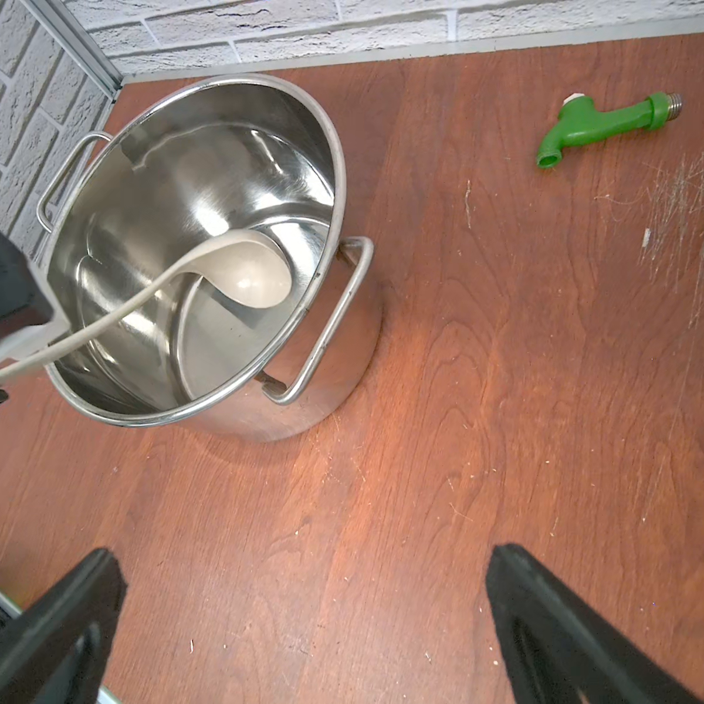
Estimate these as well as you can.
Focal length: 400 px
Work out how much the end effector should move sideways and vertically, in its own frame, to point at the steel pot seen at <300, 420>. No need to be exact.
1 cm left / 13 cm down.
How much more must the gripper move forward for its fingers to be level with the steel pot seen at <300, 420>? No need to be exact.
23 cm.
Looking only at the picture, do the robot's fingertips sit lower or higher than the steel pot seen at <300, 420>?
Lower.
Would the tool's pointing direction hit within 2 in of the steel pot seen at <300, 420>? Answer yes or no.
no
